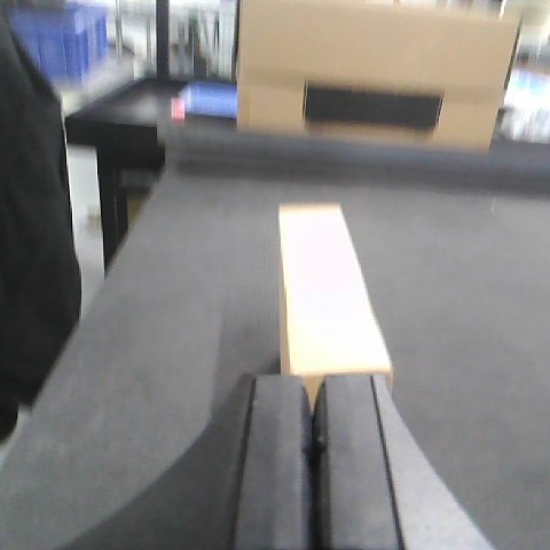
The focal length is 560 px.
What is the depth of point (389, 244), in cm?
80.0
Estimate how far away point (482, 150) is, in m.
1.018
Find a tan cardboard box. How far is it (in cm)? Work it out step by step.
Location: (448, 56)
Edge pixels: (239, 59), (504, 82)
Size in the image = sqrt((504 - 239)**2 + (82 - 59)**2) = 266 px
Actual size ~ 45.5 cm
Depth = focal length * actual size / size in the image = 560 * 45.5 / 266 = 95.8 cm
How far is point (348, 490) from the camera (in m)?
0.076
